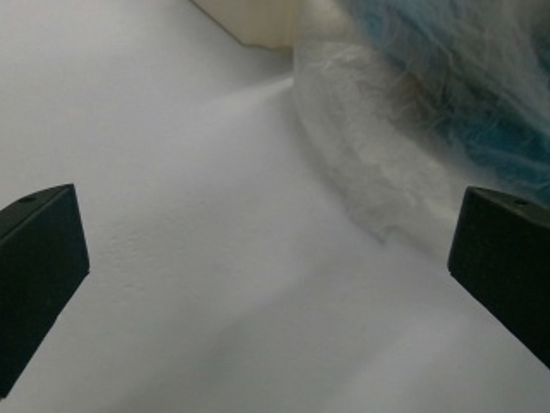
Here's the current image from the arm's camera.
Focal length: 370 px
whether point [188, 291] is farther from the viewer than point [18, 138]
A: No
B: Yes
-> A
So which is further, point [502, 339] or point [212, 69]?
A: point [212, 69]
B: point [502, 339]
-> A
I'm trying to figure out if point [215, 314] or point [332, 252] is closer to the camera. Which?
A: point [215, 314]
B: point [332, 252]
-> A
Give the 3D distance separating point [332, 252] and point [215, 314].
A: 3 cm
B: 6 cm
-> B
